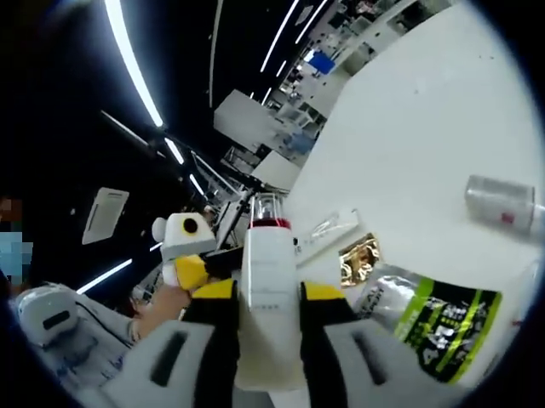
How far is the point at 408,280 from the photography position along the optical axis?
0.402 ft

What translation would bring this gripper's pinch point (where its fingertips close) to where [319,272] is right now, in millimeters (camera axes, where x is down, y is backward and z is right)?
(56, -135, 66)

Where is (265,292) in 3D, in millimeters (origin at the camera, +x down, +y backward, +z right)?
(49, -88, -3)

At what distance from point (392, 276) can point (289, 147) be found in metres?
3.702

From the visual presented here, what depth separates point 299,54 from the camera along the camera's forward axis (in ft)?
13.248

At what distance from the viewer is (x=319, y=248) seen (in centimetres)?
28.4

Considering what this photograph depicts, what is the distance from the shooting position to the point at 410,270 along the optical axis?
0.415ft

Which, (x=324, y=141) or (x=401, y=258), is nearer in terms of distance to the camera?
(x=401, y=258)

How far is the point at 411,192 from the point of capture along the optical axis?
0.573ft

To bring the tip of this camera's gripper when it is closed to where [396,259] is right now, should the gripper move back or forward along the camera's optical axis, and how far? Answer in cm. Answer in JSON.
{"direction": "forward", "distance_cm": 2.4}

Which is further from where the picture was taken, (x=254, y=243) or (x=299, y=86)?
(x=299, y=86)

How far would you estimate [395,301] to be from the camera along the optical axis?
121 mm

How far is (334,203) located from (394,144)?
166mm

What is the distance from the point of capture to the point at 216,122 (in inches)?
178.12

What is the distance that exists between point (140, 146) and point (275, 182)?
1.754 metres

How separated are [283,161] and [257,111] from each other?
309.5 centimetres

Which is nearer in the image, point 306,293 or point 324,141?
point 306,293

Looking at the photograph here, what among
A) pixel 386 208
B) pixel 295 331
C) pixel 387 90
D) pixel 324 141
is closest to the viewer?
pixel 295 331

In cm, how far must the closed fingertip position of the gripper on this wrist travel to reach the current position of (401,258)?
12.8

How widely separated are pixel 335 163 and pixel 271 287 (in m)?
0.399

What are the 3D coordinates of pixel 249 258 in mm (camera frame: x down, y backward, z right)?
(34, -105, -14)

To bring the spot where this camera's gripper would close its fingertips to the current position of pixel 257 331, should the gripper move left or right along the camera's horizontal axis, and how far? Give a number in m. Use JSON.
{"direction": "left", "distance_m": 0.018}

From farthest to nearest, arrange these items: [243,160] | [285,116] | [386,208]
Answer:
[243,160], [285,116], [386,208]

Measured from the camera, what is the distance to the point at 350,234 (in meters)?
0.251

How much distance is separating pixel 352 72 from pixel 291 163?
181.6cm

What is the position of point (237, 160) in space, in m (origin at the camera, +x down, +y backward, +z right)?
(-1.227, -4.987, -0.979)

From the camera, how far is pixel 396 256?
154 millimetres
